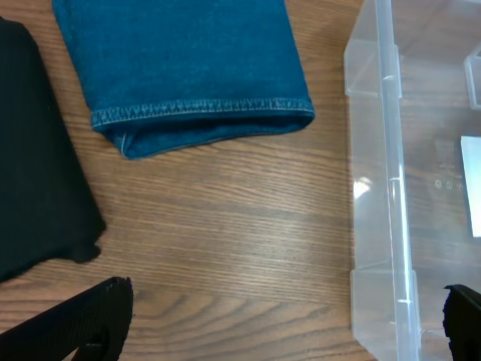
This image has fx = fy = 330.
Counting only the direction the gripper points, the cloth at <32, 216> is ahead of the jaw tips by 0.158 m.
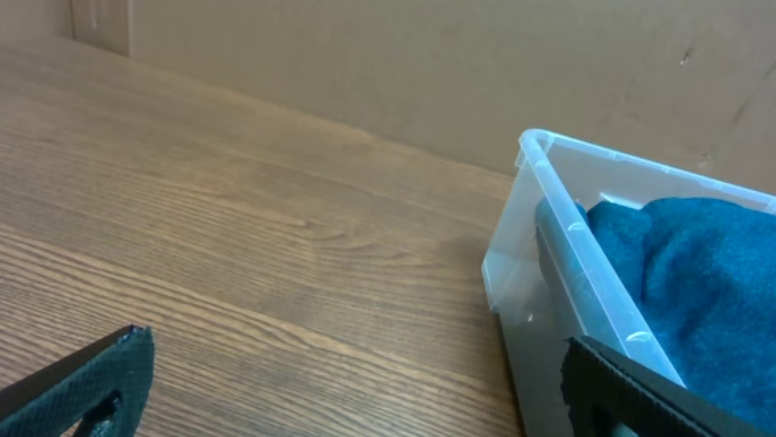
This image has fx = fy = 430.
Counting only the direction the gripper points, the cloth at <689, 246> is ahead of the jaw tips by 0.167 m.
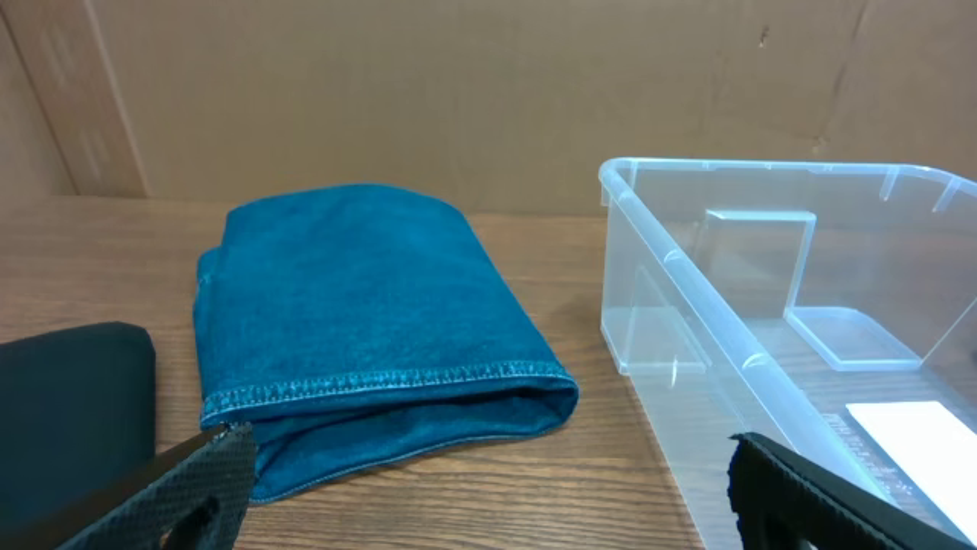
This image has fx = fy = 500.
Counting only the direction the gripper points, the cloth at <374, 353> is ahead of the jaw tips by 0.165 m.
